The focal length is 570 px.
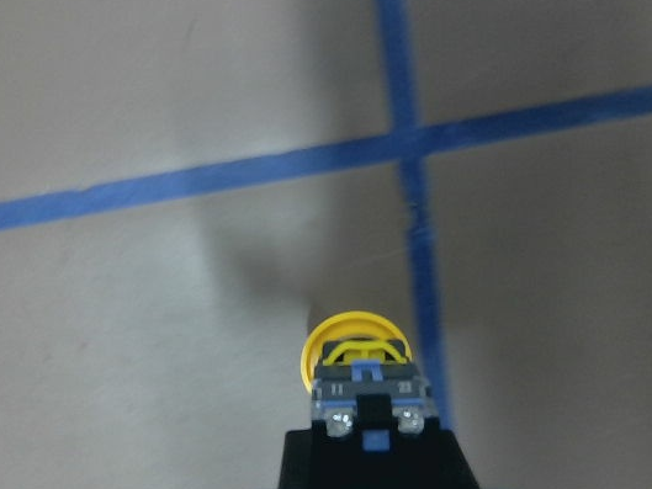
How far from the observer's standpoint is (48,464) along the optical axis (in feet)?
0.743

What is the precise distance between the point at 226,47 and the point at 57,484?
18.4 cm

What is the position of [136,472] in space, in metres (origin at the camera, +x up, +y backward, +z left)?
(-0.092, -0.228, 0.077)

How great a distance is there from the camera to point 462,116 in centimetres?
20.8

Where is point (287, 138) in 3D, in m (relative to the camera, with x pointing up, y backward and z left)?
(0.038, -0.207, 0.014)

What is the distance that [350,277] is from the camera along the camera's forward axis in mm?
217

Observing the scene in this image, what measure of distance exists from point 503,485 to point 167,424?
0.140 m

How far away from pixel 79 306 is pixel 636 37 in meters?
0.225

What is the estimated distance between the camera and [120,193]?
8.23 inches

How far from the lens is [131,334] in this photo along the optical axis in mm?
218

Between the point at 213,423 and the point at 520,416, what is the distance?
0.123 m

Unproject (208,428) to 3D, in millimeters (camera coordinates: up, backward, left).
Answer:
(-73, -226, 47)

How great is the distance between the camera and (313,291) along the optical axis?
217mm

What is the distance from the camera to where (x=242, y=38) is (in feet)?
0.659

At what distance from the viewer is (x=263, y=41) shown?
20.1 cm

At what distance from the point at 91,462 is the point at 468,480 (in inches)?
6.47

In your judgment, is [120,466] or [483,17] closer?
[483,17]

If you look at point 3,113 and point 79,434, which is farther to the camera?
point 79,434

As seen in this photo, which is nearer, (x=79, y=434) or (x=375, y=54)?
(x=375, y=54)

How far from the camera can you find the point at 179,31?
200 millimetres

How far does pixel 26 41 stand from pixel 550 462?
10.04 inches
